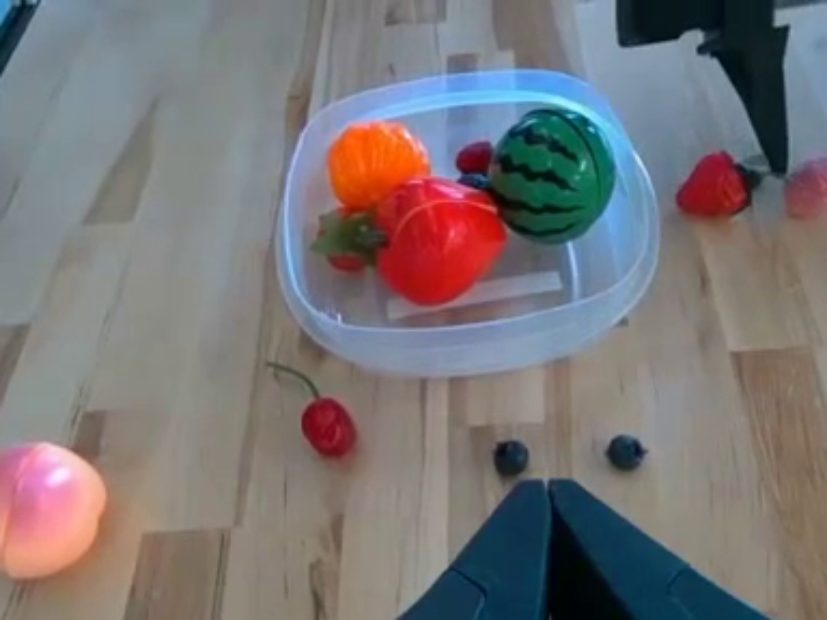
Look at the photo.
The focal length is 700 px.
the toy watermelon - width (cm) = 5.6
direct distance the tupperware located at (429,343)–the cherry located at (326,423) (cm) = 5.9
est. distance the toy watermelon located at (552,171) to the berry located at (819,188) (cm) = 15.1
